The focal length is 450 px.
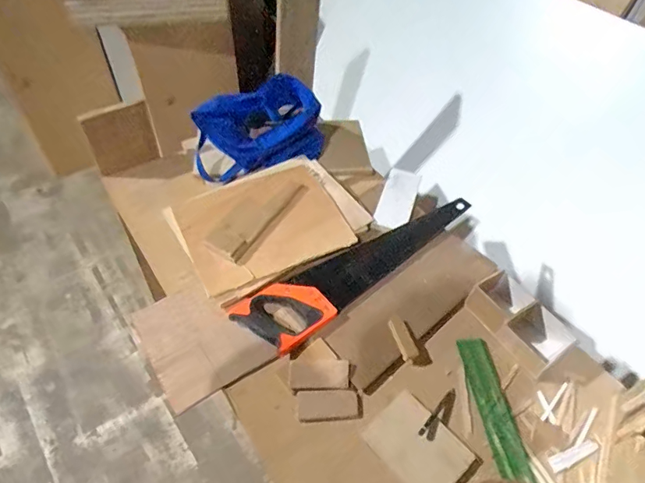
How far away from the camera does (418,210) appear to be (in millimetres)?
895

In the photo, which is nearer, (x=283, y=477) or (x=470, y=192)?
(x=283, y=477)

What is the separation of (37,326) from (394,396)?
1.351 metres

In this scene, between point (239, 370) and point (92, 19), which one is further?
point (92, 19)

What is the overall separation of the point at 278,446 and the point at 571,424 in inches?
16.76

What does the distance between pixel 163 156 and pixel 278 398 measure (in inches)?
21.06

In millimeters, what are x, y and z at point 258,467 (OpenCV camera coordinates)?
(-182, 648, 1297)

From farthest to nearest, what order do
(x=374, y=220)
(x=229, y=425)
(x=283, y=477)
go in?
1. (x=229, y=425)
2. (x=374, y=220)
3. (x=283, y=477)

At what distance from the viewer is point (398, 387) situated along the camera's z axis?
0.688 metres

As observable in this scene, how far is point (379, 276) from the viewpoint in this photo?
81.4 cm

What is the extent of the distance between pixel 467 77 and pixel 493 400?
0.827 m

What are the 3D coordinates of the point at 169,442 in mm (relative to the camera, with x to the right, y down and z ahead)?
(-443, 585, 1316)

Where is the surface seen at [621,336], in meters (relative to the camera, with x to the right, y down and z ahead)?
(0.681, 0.216, 1.035)

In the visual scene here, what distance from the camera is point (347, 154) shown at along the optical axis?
37.59 inches

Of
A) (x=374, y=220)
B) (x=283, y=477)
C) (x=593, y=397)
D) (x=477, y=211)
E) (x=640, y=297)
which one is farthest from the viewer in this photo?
(x=477, y=211)

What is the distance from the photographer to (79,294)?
1.549 m

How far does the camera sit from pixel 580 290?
108.0cm

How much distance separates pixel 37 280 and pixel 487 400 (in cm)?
148.1

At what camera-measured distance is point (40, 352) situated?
56.44 inches

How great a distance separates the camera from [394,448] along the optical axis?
0.628m

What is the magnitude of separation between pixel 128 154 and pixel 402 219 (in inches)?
21.50

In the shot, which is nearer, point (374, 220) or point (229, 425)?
point (374, 220)

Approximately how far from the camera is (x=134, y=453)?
51.09 inches
